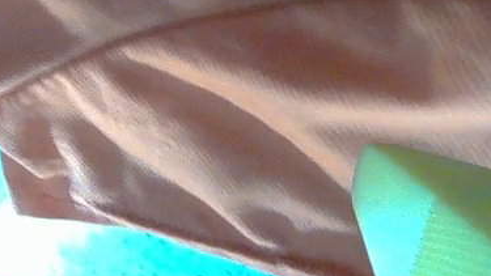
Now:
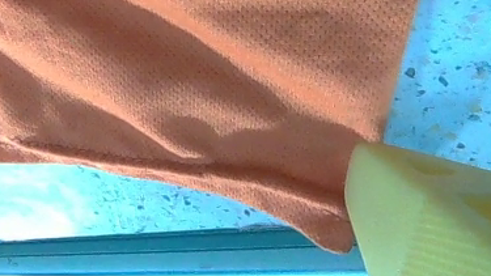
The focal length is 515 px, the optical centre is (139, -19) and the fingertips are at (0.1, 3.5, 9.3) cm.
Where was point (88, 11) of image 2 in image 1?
[195, 109]
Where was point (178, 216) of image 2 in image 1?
out of view
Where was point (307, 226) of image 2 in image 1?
out of view
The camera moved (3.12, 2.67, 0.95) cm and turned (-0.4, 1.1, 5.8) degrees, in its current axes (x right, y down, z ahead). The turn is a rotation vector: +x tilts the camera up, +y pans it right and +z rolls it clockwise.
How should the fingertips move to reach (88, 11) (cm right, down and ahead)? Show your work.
Match in image 1: (195, 109)
Lens distortion: small
Without the rotation = (195, 109) rotated by (0.4, -1.1, -5.8) degrees = (197, 99)
Disparity in x = 197 − 88 = 109 px
Pixels from centre = 197 − 139 = 58 px
Depth = (focal length × move right − pixels from centre × move ahead) / disparity = (515 × 3.12 − 58 × 0.95) / 109 = (1606.8 − 55.1) / 109 = 1551.7 / 109 = 14.2 cm
Right of the camera = (x − centre x) × depth / focal length = (88 − 139) × 14.2 / 515 = -1.4 cm
Down from the camera = (y − centre y) × depth / focal length = (11 − (-19)) × 14.2 / 515 = 0.8 cm
Offset = (right, down, depth) − fingertips = (-1.4, 0.8, 14.2) − (0.1, 3.5, 9.3) = (-1.5, -2.7, 4.9) cm
Would the fingertips close on that exact spot? no
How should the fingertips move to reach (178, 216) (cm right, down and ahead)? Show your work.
Match in image 1: out of view, so can't triangulate
Depth by eye ≈ 18.3 cm
Right of the camera = (x − centre x) × depth / focal length = (178 − 139) × 18.3 / 515 = 1.4 cm
Down from the camera = (y − centre y) × depth / focal length = (216 − (-19)) × 18.3 / 515 = 8.4 cm
Offset = (right, down, depth) − fingertips = (1.4, 8.4, 18.3) − (0.1, 3.5, 9.3) = (1.3, 4.9, 9.0) cm
Would the fingertips close on that exact spot? no
